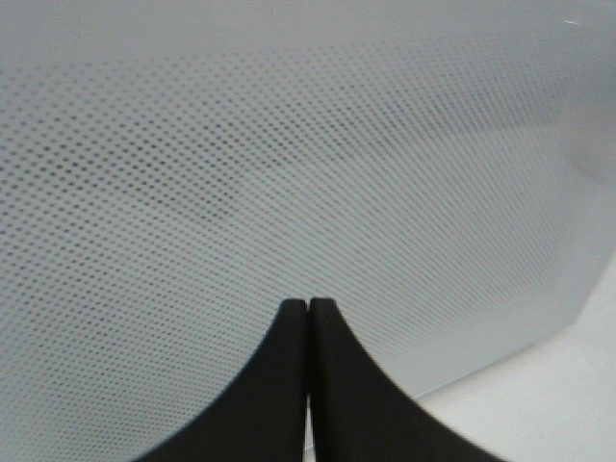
Along the viewing direction, how far away is the point at 316,338?
[a] 6.8 cm
[b] 9.6 cm
Answer: b
Along the viewing direction, how far away is the point at 303,325?
[a] 10.1 cm
[b] 5.0 cm
Answer: a
Along the viewing direction, how far away is the point at 422,443?
[a] 12.1 cm
[b] 6.1 cm
Answer: b
Along the viewing direction, how far away is the point at 343,378?
[a] 8.1 cm
[b] 5.0 cm
[c] 21.4 cm
[d] 13.2 cm
Answer: a
Along the viewing direction, how far away is the point at 610,312?
[a] 65.8 cm
[b] 120.7 cm
[c] 35.9 cm
Answer: c
Along the viewing direction, how far away is the point at 303,317?
[a] 10.5 cm
[b] 6.1 cm
[c] 18.2 cm
Answer: a
